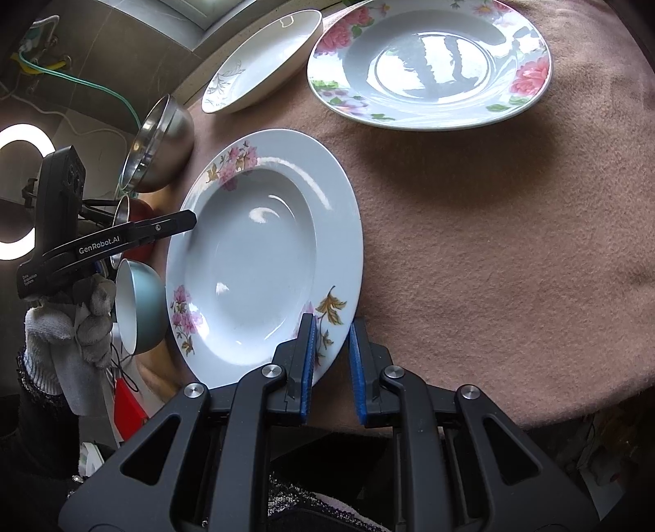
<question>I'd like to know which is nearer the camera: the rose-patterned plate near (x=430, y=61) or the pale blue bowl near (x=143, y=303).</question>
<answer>the rose-patterned plate</answer>
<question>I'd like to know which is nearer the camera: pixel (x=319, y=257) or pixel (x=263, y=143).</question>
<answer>pixel (x=319, y=257)</answer>
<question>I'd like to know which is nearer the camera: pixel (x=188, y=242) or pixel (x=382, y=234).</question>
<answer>pixel (x=382, y=234)</answer>
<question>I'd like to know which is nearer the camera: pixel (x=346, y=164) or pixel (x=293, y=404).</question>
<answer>pixel (x=293, y=404)</answer>
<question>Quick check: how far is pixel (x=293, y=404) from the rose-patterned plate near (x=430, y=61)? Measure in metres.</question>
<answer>around 0.219 metres</answer>
